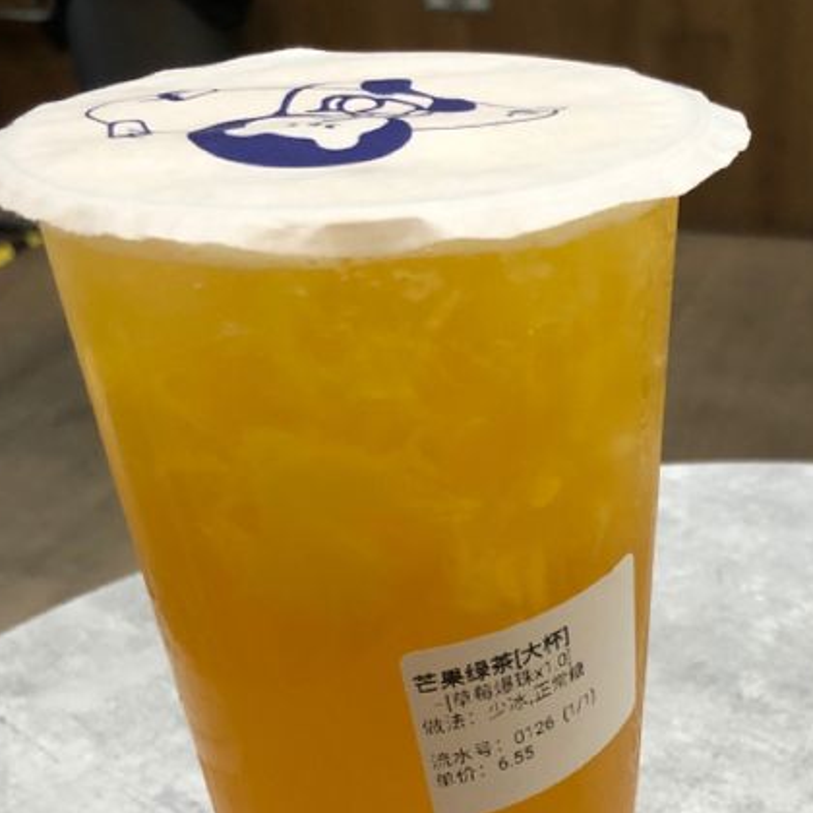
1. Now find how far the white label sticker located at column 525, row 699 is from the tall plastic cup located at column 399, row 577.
30 mm
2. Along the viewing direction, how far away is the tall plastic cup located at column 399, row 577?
301 mm
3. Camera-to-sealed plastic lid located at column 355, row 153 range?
290 mm
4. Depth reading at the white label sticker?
319 mm
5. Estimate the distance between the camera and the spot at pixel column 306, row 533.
296 mm
